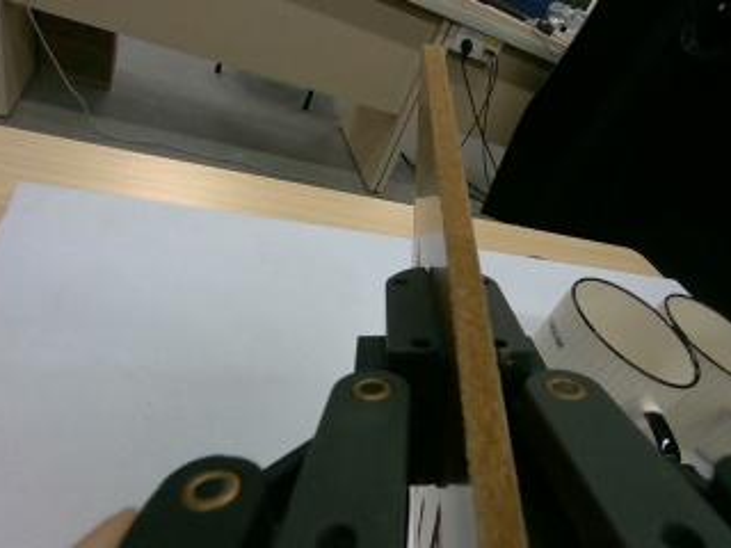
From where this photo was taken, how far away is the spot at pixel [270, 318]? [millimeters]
327mm

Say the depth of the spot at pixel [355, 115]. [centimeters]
217.3cm

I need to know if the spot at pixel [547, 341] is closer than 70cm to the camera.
Yes

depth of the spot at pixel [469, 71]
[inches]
66.3in

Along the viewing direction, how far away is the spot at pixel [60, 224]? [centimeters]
32.5cm

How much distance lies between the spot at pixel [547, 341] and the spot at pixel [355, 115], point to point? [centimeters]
201.7cm

